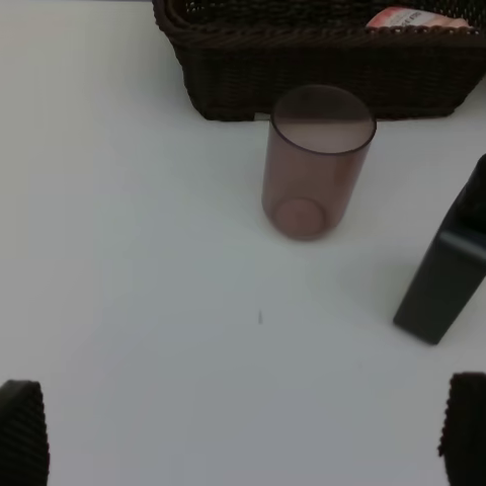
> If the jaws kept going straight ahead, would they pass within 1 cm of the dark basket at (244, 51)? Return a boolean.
false
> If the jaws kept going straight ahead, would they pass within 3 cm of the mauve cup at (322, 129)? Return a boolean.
false
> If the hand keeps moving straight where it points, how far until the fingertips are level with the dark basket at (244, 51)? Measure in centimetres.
36.9 cm
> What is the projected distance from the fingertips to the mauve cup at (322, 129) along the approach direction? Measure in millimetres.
303 mm
